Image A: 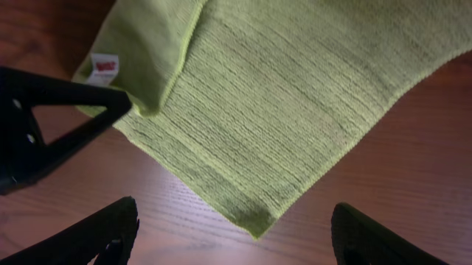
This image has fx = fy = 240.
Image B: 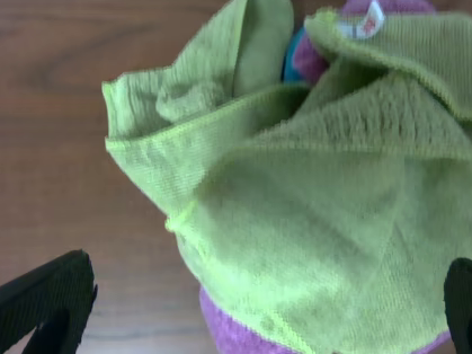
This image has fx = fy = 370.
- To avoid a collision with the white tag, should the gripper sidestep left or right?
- Left
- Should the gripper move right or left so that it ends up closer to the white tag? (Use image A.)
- Left
